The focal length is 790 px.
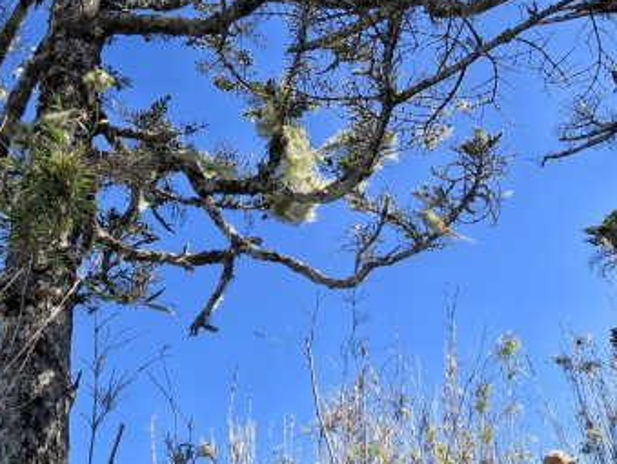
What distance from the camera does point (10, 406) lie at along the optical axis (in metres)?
2.89

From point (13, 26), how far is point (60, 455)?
8.76 ft

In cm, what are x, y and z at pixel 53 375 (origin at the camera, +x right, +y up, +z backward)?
(-99, -56, -307)

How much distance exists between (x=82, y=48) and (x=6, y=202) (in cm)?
209

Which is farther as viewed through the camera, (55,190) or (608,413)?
(608,413)

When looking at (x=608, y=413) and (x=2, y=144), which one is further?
(x=608, y=413)

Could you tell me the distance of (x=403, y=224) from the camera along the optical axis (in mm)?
4033

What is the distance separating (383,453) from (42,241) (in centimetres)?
234

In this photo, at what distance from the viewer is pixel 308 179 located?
3995 millimetres

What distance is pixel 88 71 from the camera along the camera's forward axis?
3790 mm

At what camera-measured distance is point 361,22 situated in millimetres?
2480

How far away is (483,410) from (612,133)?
7.28ft

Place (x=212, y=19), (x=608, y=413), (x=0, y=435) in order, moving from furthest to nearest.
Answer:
(x=608, y=413) → (x=212, y=19) → (x=0, y=435)

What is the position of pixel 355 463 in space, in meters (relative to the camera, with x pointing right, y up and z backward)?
(0.18, -0.89, -2.96)

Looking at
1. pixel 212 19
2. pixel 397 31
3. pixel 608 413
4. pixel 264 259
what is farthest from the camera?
pixel 608 413

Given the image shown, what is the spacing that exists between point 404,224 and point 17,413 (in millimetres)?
2048

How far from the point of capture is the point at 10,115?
12.3 feet

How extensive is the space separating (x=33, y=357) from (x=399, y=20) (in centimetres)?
186

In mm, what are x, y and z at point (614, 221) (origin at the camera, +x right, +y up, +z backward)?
(3059, 108, -7761)

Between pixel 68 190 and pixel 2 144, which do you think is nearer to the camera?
pixel 68 190

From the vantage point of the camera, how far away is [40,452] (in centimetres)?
290

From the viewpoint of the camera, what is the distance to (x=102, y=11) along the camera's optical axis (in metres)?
4.09

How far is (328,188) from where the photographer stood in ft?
12.5
